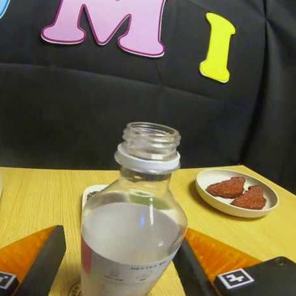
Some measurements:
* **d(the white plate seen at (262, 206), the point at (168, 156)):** 39.3 cm
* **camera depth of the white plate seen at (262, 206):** 38.6 cm
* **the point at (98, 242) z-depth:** 9.6 cm
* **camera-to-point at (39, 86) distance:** 43.6 cm
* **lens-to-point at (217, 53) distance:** 68.1 cm
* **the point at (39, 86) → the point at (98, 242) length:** 46.9 cm
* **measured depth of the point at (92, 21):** 43.8 cm
